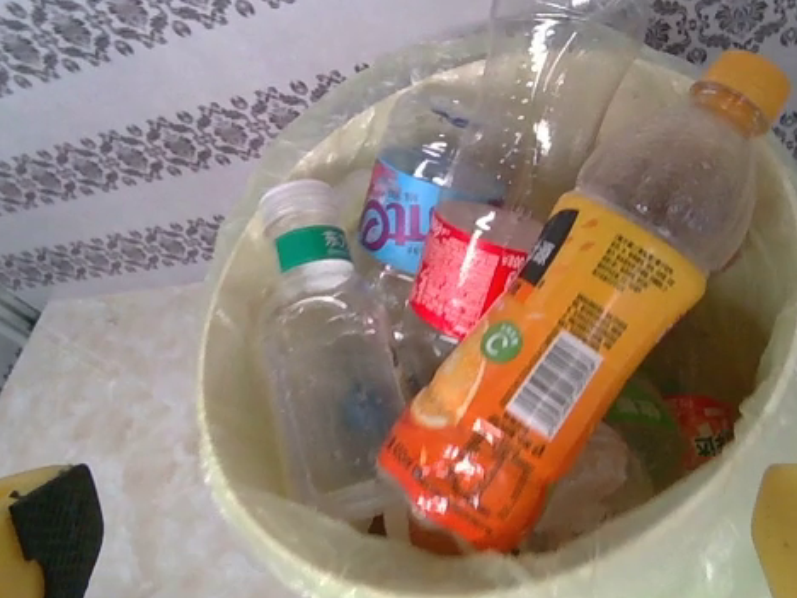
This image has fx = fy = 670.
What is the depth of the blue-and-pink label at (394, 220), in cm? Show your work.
Physical size ≈ 4.6 cm
Edges: (382, 262), (409, 175)
Size in the image = √((409 − 382)² + (262 − 175)²) = 91 px
Distance = focal length × physical size ÷ size in the image = 670 × 4.6 ÷ 91 = 33.9 cm
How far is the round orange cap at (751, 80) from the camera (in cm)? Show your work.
Physical size ≈ 3.0 cm
Edges: (718, 58), (785, 102)
Size in the image = √((785 − 718)² + (102 − 58)²) = 80 px
Distance = focal length × physical size ÷ size in the image = 670 × 3.0 ÷ 80 = 25.1 cm
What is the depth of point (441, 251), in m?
0.29
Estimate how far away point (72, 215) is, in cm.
74.0
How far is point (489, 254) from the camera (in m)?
0.28
